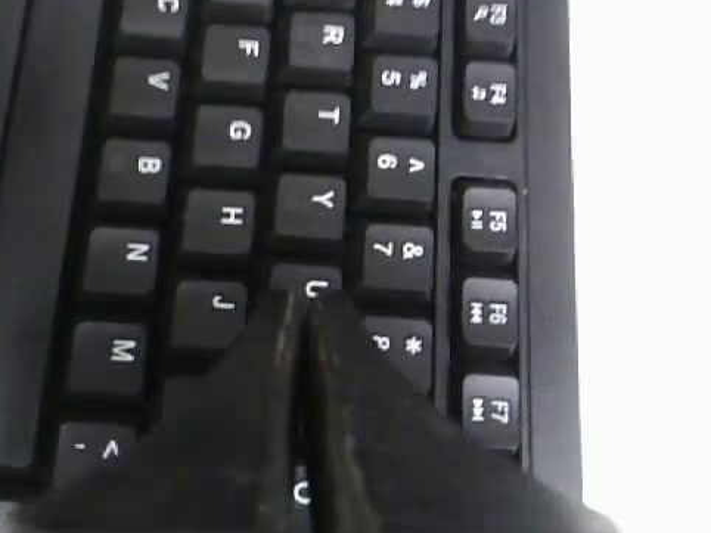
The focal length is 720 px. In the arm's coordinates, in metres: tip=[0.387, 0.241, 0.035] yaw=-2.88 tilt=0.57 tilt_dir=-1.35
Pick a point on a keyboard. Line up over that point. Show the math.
Keyboard: at (233, 77)
Where the gripper would land: (296, 374)
Error right in the image: about -0.014 m
Error up in the image: about 0.062 m
Image right, in the arm's axes = (cos(yaw), sin(yaw)) = (cos(-2.88), sin(-2.88)) = (-0.966, -0.259)
Image up, in the arm's axes = (-sin(yaw), cos(yaw)) = (0.259, -0.966)
Move = error right * image right + error up * image up = -0.014 * (-0.966, -0.259) + 0.062 * (0.259, -0.966) = (0.030, -0.056) m
New position = tip + move = (0.387, 0.241) + (0.030, -0.056) = (0.417, 0.185) m
Distance to move = sqrt(0.030^2 + (-0.056)^2) = 0.064 m
Lined up already (within 0.02 m)? 0.064 >= 0.02, so no
